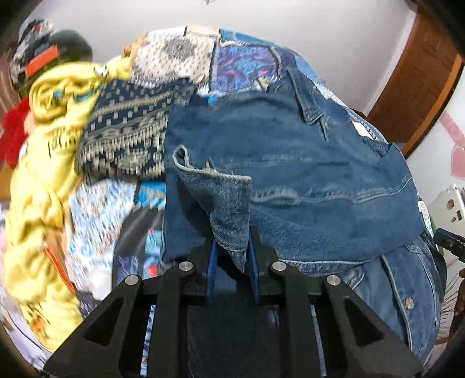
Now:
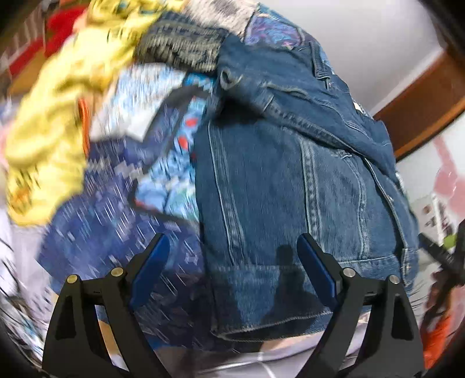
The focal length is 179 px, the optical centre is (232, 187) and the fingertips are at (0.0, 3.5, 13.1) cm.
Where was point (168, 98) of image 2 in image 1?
[120, 241]
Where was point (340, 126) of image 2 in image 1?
[351, 224]
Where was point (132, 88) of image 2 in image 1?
[85, 228]
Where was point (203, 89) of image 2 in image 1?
[157, 210]
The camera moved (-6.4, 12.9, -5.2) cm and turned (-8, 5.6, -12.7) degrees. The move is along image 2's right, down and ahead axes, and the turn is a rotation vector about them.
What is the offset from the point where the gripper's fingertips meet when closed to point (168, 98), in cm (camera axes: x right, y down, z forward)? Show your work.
Match in image 1: (120, 241)
Lens distortion: too large to triangulate
Estimated depth ≈ 21.2 cm
Right of the camera ≈ -8.9 cm
Down from the camera ≈ -12.2 cm
From the fingertips = (right, down, depth) - fingertips = (-8.9, -12.2, 21.2) - (0.0, 3.5, 13.1) = (-8.9, -15.7, 8.1) cm
Between the fingers? no
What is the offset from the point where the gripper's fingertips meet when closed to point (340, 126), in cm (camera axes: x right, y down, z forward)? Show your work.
Match in image 1: (351, 224)
Lens distortion: too large to triangulate
Estimated depth ≈ 20.7 cm
Right of the camera ≈ 15.1 cm
Down from the camera ≈ -8.6 cm
From the fingertips = (right, down, depth) - fingertips = (15.1, -8.6, 20.7) - (0.0, 3.5, 13.1) = (15.1, -12.1, 7.6) cm
Between the fingers? no
